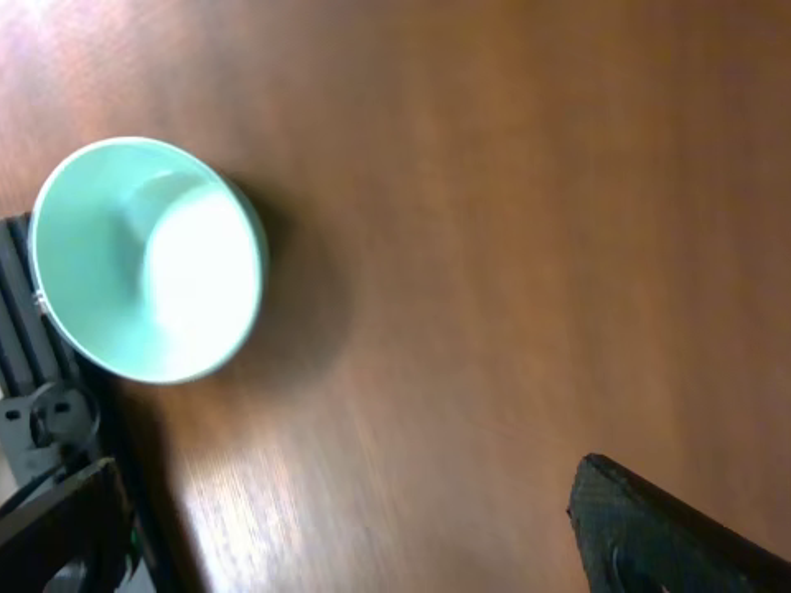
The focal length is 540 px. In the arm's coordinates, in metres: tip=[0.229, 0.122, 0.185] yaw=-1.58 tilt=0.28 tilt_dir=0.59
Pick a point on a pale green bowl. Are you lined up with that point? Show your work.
Pale green bowl: pixel (147, 241)
Going straight down, the gripper lands at: (413, 279)
Offset right in the image: about -0.152 m
Offset up in the image: about 0.016 m
Image right, in the arm's axes = (cos(yaw), sin(yaw)) = (cos(-1.58), sin(-1.58)) = (-0.009, -1.000)
Image up, in the arm's axes = (-sin(yaw), cos(yaw)) = (1.000, -0.009)
Move = offset right * image right + offset up * image up = -0.152 * (-0.009, -1.000) + 0.016 * (1.000, -0.009) = (0.017, 0.152) m
Goal = tip + move = (0.229, 0.122) + (0.017, 0.152) = (0.246, 0.274) m
Length of the move = sqrt(0.017^2 + 0.152^2) = 0.153 m
Lined up (within 0.02 m)? 0.153 >= 0.02, so no
